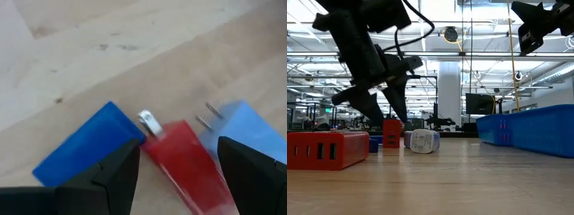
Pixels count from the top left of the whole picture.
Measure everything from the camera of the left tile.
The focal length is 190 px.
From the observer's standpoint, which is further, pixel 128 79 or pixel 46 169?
pixel 128 79

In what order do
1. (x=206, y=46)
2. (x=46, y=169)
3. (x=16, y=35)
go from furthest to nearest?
(x=206, y=46), (x=16, y=35), (x=46, y=169)

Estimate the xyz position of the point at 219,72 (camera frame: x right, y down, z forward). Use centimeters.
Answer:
(6.4, -3.0, 15.8)

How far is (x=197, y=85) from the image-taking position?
0.504 feet

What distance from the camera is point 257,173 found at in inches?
2.60

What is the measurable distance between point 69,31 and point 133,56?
0.157 feet

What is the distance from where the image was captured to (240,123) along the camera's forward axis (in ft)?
0.41

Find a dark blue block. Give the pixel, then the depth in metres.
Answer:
(83, 148), 0.115 metres

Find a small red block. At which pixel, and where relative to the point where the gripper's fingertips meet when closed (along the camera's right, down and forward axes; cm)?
(183,156), offset (0.3, 0.8, 0.0)

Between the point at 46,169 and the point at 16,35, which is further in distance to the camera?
the point at 16,35

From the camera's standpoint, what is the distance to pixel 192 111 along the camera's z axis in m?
0.15

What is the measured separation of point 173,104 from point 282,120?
4.07 inches

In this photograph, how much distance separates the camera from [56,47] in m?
0.14

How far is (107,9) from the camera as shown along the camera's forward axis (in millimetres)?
149

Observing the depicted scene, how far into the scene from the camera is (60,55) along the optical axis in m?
0.14

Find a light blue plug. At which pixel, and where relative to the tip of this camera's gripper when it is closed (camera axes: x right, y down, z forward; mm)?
(248, 129), offset (51, -6, 16)

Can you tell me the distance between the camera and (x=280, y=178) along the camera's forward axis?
0.188 feet

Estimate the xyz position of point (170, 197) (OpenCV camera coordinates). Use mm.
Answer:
(20, 66, 140)

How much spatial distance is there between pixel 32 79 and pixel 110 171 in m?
0.10
